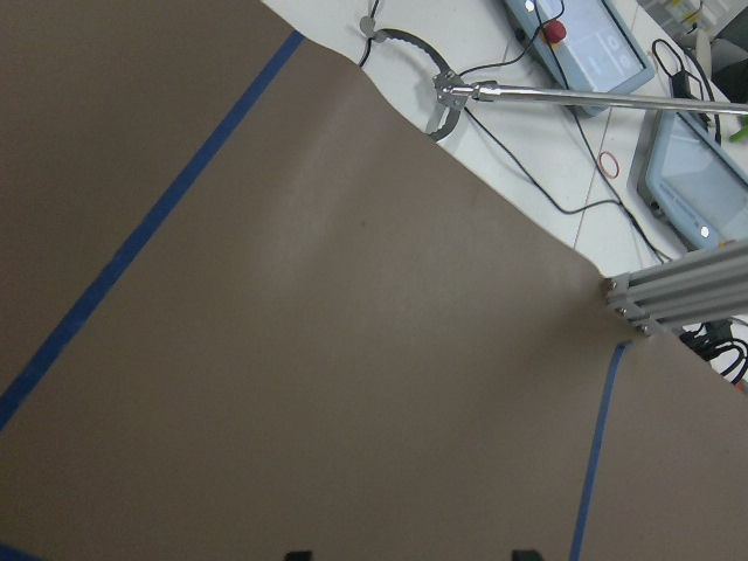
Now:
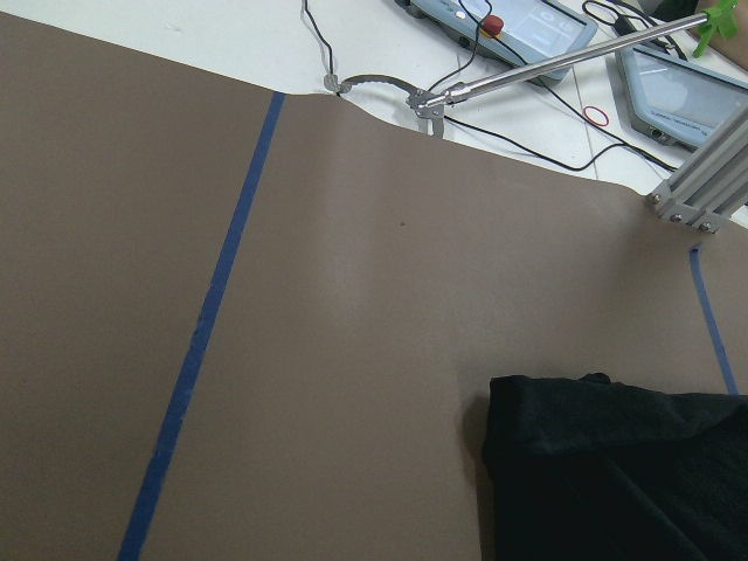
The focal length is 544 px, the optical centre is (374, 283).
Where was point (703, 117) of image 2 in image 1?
[704, 207]
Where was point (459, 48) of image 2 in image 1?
[513, 39]
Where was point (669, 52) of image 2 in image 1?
[708, 129]
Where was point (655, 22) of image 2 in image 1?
[711, 92]
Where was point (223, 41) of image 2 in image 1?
out of view
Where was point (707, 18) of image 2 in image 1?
out of view
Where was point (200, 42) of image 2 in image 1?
out of view
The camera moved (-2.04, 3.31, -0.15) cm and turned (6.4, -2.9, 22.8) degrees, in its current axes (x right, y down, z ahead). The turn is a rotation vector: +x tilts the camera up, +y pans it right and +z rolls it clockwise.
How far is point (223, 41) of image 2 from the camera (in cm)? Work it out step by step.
Match in image 1: out of view, so can't triangulate
Estimated depth ≈ 66.6 cm
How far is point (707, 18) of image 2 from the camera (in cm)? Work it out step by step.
Match in image 1: out of view, so can't triangulate
Estimated depth ≈ 92.4 cm
